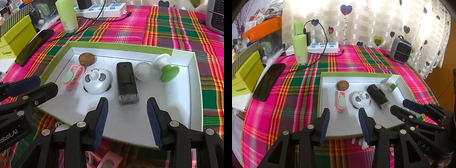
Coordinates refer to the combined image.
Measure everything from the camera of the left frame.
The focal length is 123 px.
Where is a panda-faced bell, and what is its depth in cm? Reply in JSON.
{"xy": [97, 83], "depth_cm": 17.6}
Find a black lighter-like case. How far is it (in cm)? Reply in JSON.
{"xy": [126, 85], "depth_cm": 16.4}
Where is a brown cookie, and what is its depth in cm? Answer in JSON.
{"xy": [86, 59], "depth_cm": 20.7}
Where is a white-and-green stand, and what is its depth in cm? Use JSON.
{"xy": [167, 68], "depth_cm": 16.9}
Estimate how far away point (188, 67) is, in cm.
19.5
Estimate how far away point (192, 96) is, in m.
0.16
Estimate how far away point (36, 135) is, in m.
0.14
